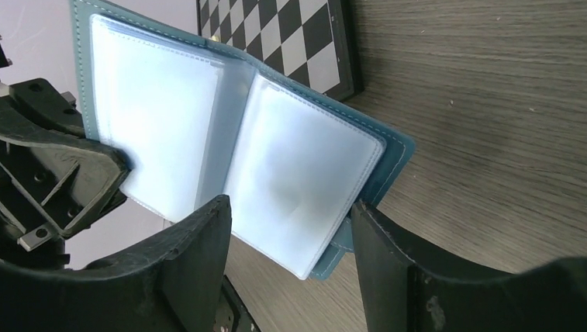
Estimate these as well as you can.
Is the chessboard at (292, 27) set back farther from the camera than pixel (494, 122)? Yes
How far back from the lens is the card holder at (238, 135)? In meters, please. 0.158
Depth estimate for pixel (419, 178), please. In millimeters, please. 221
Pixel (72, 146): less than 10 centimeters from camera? No
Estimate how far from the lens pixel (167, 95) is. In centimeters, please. 15.0
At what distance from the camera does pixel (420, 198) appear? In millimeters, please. 220
